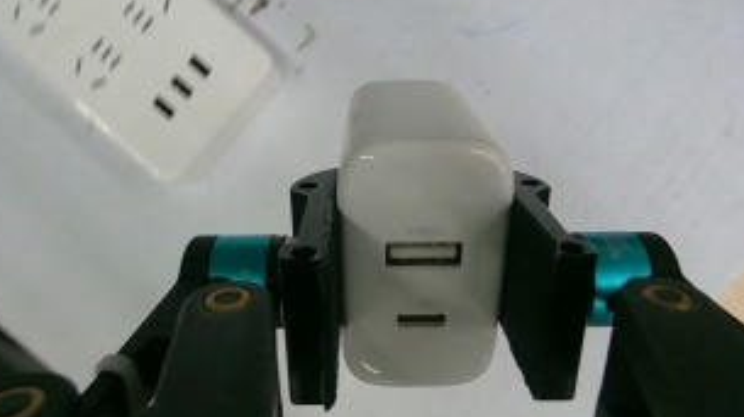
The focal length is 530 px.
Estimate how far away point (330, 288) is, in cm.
8.9
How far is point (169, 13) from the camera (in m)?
0.271
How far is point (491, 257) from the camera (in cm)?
10.3
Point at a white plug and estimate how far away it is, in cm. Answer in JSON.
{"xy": [425, 176], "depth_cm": 9.6}
